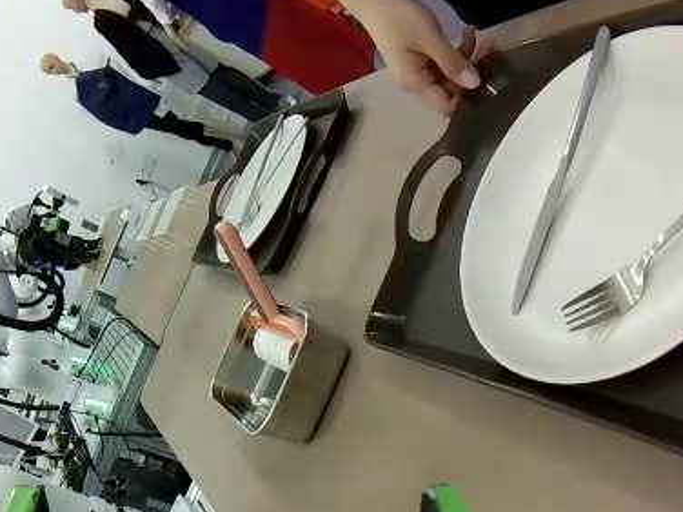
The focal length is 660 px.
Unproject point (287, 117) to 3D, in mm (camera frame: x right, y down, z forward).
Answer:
(-85, -231, 1070)

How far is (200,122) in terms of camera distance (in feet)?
15.79

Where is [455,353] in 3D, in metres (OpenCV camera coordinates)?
(0.087, 0.072, 0.491)

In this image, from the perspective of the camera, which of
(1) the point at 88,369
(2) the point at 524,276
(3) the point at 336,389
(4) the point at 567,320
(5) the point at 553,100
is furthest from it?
(1) the point at 88,369

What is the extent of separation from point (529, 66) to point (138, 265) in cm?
235.8

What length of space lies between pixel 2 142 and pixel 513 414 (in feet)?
15.40

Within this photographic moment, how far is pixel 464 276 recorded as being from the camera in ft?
1.59

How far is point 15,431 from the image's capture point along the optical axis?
253.5cm

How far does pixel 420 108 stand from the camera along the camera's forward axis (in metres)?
0.72

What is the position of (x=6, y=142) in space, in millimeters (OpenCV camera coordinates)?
(-2381, -872, 4262)

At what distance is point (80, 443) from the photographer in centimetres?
210.1

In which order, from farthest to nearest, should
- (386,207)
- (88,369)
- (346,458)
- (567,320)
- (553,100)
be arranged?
(88,369), (386,207), (346,458), (553,100), (567,320)

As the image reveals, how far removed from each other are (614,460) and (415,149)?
43.0cm

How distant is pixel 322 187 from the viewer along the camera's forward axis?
0.86m

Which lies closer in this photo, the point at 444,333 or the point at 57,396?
the point at 444,333

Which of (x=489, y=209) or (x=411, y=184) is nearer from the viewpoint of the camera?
(x=489, y=209)

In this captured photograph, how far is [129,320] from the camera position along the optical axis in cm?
248.1

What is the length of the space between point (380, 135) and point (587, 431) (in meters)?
0.50

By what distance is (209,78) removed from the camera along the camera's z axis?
4.08m

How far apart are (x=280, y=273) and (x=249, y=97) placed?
3.57 m

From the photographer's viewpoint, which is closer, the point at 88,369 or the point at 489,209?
the point at 489,209

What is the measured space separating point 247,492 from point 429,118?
0.44 metres

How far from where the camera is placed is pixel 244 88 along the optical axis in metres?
4.20
